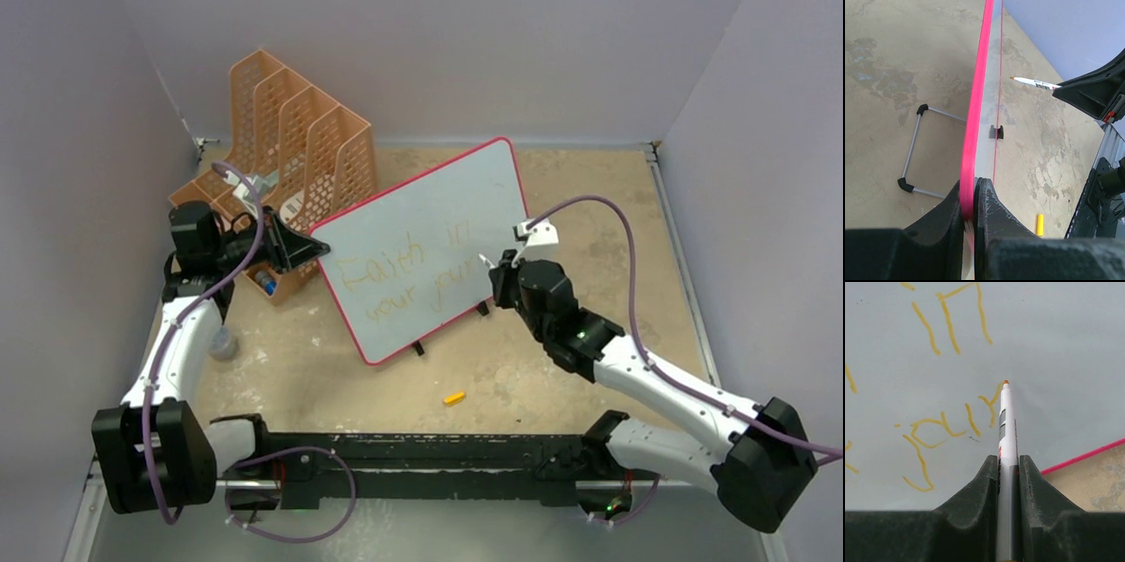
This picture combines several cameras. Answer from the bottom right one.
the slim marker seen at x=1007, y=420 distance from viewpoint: 0.165 metres
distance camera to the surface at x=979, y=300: 0.187 metres
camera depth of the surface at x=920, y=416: 0.223 metres
